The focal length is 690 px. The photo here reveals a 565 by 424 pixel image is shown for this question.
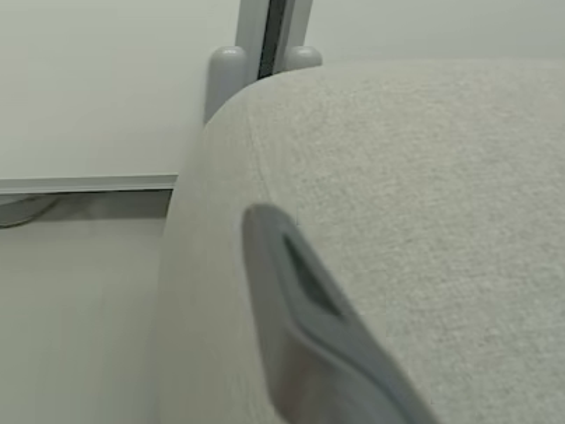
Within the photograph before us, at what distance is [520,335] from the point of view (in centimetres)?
26.5

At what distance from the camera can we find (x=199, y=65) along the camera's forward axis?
71.7 cm

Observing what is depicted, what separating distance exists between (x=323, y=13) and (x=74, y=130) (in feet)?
0.950

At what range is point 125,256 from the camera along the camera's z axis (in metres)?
0.788

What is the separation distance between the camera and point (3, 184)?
738 millimetres

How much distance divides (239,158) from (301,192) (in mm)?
61

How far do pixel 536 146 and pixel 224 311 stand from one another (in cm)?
17.3

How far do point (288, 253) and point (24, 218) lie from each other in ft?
2.543

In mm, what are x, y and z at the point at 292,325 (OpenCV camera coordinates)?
(1, 13, 82)

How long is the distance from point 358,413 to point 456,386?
0.614ft

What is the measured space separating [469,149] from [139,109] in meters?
0.447

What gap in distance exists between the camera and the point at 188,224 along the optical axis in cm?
42.9

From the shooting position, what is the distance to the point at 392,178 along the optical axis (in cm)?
34.3

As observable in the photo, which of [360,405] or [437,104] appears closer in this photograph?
[360,405]

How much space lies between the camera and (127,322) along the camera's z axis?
2.321ft

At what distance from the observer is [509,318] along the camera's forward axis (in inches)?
10.70

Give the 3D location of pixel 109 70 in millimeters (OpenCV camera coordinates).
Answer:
(-178, -148, 691)

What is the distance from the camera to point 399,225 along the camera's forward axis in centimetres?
31.4

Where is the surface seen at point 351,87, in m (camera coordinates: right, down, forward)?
(0.039, -0.075, 0.426)
